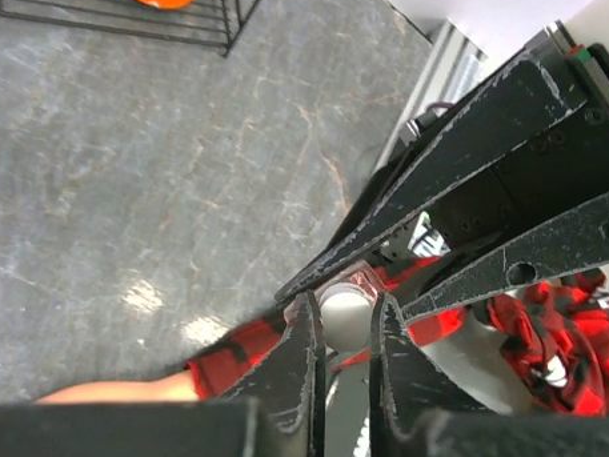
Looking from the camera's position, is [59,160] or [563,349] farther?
[563,349]

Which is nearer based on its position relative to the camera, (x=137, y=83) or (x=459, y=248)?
(x=459, y=248)

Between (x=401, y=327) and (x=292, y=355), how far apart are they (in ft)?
0.087

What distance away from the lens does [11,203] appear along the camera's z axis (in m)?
0.467

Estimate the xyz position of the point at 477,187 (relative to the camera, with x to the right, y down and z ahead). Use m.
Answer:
(0.067, -0.016, 0.196)

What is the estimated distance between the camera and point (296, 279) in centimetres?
19.2

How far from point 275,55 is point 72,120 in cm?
24.0

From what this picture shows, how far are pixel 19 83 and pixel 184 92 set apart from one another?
5.81 inches

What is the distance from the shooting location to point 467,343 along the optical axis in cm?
64.6

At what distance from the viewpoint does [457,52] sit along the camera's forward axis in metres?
0.769

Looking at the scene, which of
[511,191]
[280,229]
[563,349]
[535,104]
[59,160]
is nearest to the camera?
[535,104]

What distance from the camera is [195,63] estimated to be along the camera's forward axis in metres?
0.578

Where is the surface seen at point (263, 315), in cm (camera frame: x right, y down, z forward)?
(-4.1, 8.9, 53.9)

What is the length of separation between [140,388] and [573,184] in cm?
39.1

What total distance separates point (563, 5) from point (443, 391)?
2.476 feet

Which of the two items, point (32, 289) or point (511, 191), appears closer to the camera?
point (511, 191)

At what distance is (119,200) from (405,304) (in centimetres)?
39.0

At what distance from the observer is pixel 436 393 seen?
85 mm

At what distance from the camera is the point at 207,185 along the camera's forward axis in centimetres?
54.9

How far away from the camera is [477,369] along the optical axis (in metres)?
0.643

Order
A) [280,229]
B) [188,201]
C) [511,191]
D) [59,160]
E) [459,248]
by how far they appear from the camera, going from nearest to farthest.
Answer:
[511,191], [459,248], [59,160], [188,201], [280,229]

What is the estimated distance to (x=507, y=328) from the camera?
23.91 inches

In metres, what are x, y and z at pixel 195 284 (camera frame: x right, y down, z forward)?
(-0.104, 0.054, 0.517)
